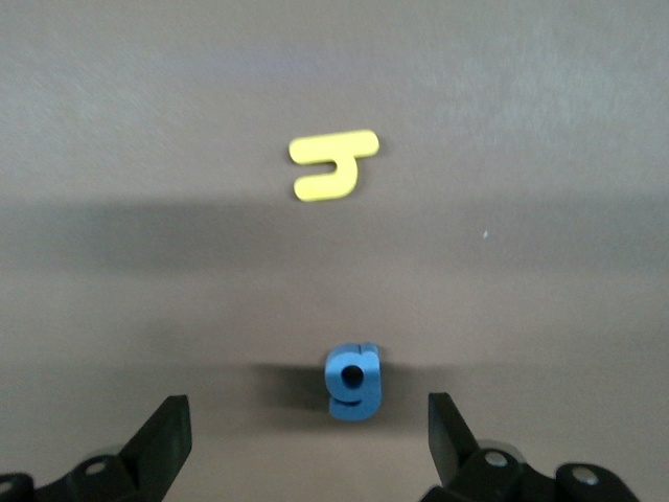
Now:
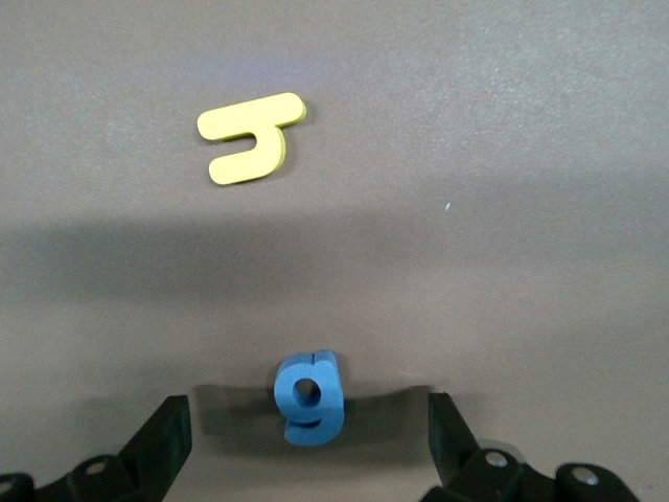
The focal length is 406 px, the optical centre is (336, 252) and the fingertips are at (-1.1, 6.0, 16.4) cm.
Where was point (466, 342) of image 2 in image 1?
[494, 337]
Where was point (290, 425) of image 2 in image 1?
[334, 401]
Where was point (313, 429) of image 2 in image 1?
[354, 407]
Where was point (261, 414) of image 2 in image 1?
[311, 389]
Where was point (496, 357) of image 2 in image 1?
[517, 350]
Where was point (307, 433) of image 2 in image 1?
[349, 410]
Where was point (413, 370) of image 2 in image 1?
[444, 360]
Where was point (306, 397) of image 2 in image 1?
[351, 380]
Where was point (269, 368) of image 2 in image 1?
[321, 352]
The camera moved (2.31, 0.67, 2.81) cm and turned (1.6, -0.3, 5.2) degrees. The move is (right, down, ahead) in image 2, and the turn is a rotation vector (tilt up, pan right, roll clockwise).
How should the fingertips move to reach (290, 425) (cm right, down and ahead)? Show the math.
Match in image 1: (334, 401)
Lens distortion: small
With the camera's turn undone = (334, 401) rotated by (-1.6, 0.3, -5.2) degrees = (350, 413)
Disparity in x = 350 - 290 = 60 px
Pixels from centre = 350 - 336 = 14 px
Depth = (focal length · move right - pixels from centre · move ahead) / disparity = (406 · 2.31 - 14 · 2.81) / 60 = (937.86 - 39.34) / 60 = 898.52 / 60 = 15.0 cm
Right of the camera = (x - centre x) · depth / focal length = (290 - 336) · 15.0 / 406 = -1.7 cm
Down from the camera = (y - centre y) · depth / focal length = (425 - 252) · 15.0 / 406 = 6.4 cm
Offset = (right, down, depth) - fingertips = (-1.7, 6.4, 15.0) - (-1.1, 6.0, 16.4) = (-0.6, 0.4, -1.4) cm
Would closing now pinch that exact spot? yes
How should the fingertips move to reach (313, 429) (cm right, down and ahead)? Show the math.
Match in image 1: (354, 407)
Lens distortion: small
With the camera's turn undone = (354, 407) rotated by (-1.6, 0.3, -5.2) degrees = (371, 418)
Disparity in x = 371 - 313 = 58 px
Pixels from centre = 371 - 336 = 35 px
Depth = (focal length · move right - pixels from centre · move ahead) / disparity = (406 · 2.31 - 35 · 2.81) / 58 = (937.86 - 98.35) / 58 = 839.51 / 58 = 14.5 cm
Right of the camera = (x - centre x) · depth / focal length = (313 - 336) · 14.5 / 406 = -0.8 cm
Down from the camera = (y - centre y) · depth / focal length = (429 - 252) · 14.5 / 406 = 6.3 cm
Offset = (right, down, depth) - fingertips = (-0.8, 6.3, 14.5) - (-1.1, 6.0, 16.4) = (0.3, 0.3, -1.9) cm
Would closing now pinch that exact spot? yes
